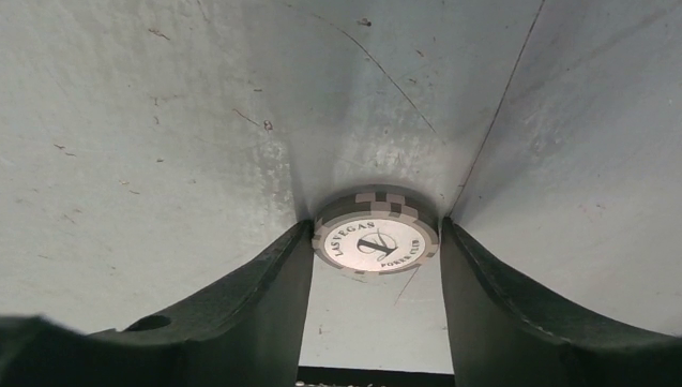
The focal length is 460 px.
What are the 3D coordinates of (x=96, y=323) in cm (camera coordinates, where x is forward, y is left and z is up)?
(22.7, 11.4, -6.1)

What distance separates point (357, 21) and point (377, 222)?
6.3 centimetres

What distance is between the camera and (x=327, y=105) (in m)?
0.11

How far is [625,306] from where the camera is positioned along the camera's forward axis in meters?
0.19

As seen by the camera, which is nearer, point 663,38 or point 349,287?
point 663,38

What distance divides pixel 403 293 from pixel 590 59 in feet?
0.40

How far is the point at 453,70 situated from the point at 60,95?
9.0 cm

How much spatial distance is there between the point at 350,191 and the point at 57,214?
0.09 m

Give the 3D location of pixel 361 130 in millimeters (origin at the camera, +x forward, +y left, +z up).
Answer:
(115, -5, 16)

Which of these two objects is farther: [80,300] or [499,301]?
[80,300]

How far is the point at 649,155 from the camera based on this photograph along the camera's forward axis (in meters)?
0.12

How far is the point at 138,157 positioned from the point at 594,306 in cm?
18.7

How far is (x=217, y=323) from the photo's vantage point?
0.240ft

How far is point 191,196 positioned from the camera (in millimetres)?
141

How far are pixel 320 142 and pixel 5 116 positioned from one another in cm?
7.6

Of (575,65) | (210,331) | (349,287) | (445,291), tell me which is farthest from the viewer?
(349,287)

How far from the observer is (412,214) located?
0.13 meters

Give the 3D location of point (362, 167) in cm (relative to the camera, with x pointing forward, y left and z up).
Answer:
(12.6, -0.6, 0.7)

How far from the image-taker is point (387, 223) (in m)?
0.14

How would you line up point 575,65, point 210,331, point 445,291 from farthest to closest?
1. point 445,291
2. point 575,65
3. point 210,331

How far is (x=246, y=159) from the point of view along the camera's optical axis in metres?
0.13

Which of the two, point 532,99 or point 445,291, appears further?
point 445,291

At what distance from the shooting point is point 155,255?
0.563 feet
